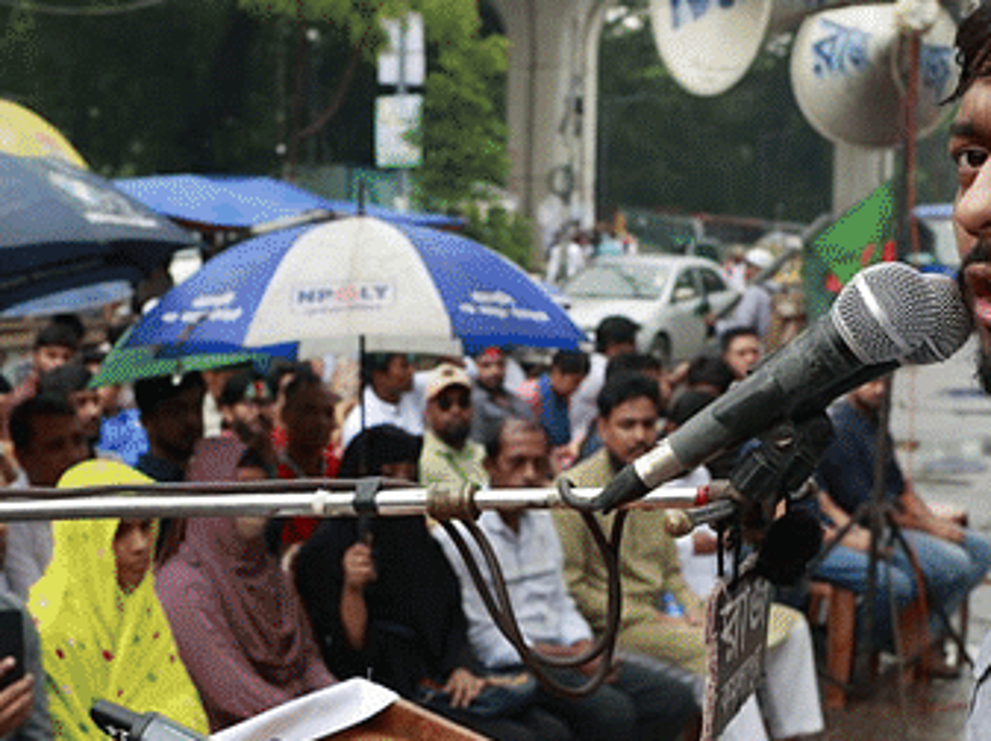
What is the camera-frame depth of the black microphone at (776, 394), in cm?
148.6
